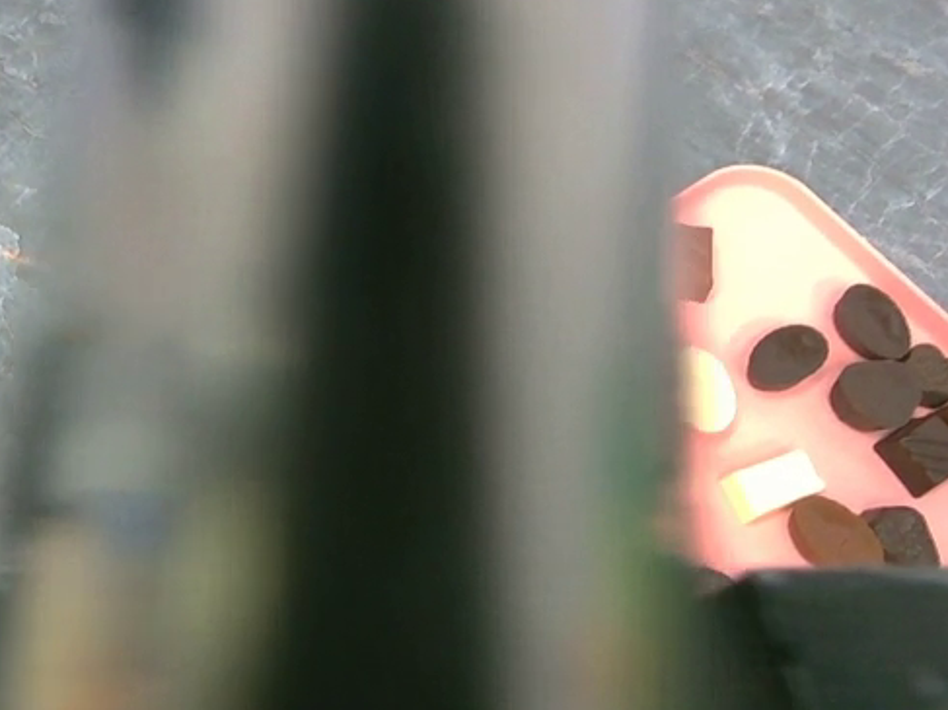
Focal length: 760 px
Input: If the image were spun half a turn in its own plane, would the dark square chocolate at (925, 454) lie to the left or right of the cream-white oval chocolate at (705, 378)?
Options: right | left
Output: left
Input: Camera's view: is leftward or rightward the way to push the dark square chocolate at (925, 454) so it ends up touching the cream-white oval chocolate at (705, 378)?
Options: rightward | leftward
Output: leftward
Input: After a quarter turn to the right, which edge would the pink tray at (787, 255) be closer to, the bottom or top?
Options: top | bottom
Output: bottom
